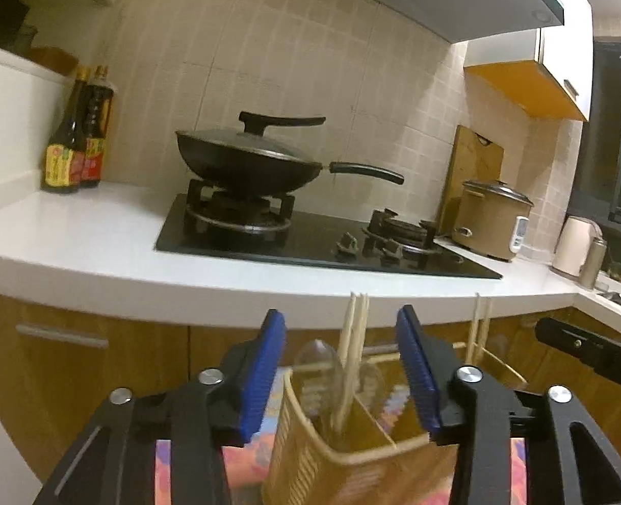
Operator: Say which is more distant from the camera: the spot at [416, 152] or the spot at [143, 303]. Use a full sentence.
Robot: As for the spot at [416, 152] and the spot at [143, 303], the farther away is the spot at [416, 152].
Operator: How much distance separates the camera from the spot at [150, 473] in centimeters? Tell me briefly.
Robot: The depth of the spot at [150, 473] is 6.1 cm.
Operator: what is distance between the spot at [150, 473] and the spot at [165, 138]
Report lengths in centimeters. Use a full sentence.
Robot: The distance from the spot at [150, 473] to the spot at [165, 138] is 88.1 cm.
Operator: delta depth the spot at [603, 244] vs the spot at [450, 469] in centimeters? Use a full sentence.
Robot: In this image, the spot at [603, 244] is behind the spot at [450, 469] by roughly 52.3 cm.
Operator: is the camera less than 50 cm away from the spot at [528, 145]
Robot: No.
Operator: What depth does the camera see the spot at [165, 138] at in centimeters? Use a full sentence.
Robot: The spot at [165, 138] lies at roughly 77.1 cm from the camera.
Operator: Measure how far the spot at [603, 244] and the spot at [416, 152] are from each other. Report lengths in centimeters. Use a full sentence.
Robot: The direct distance between the spot at [603, 244] and the spot at [416, 152] works out to 78.3 cm.
